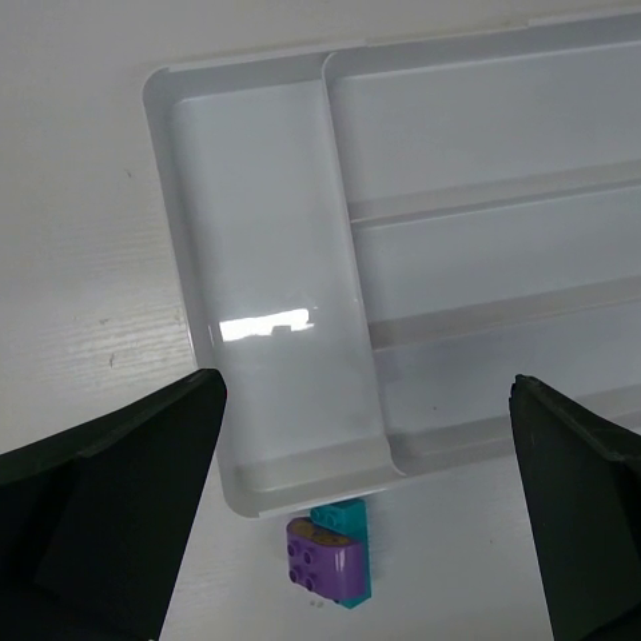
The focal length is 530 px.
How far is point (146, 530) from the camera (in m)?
0.10
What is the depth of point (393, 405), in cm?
35.3
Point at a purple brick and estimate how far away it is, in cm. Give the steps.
Location: (325, 560)
Edges: (287, 545), (364, 579)
Size in the image = √((364 - 287)² + (579 - 545)²) = 84 px
Real size ≈ 5.2 cm
Distance = focal length · real size / size in the image = 530 · 5.2 / 84 = 32.8 cm
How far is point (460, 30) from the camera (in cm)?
35.7
